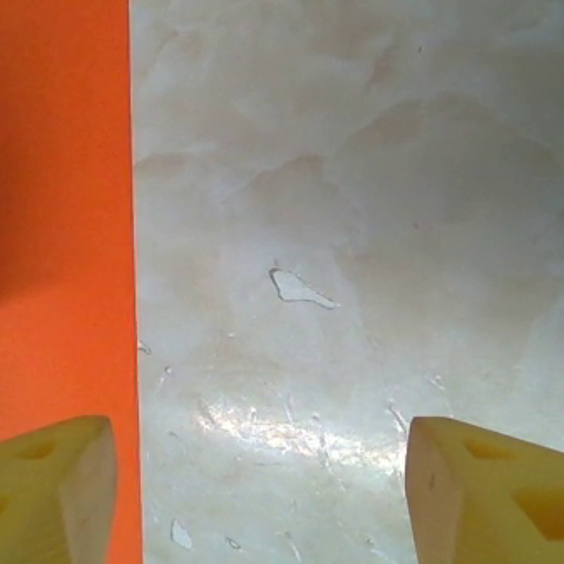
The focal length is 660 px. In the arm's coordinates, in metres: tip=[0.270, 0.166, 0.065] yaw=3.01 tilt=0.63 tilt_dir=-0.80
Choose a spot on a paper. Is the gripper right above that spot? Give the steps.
Paper: pixel (7, 128)
Going straight down, the gripper lands at: (389, 347)
Gap right in the image ≈ -0.113 m
Gap up in the image ≈ 0.050 m
Image right, in the arm's axes = (cos(yaw), sin(yaw)) = (cos(3.01), sin(3.01)) = (-0.991, 0.131)
Image up, in the arm's axes = (-sin(yaw), cos(yaw)) = (-0.131, -0.991)
Move = gap right · image right + gap up · image up = -0.113 · (-0.991, 0.131) + 0.050 · (-0.131, -0.991) = (0.105, -0.064) m
Target = tip + move = (0.270, 0.166) + (0.105, -0.064) = (0.375, 0.102) m
Length of the move = √(0.105² + (-0.064)²) = 0.123 m
Lined up (within 0.02 m)? 0.123 ≥ 0.02, so no
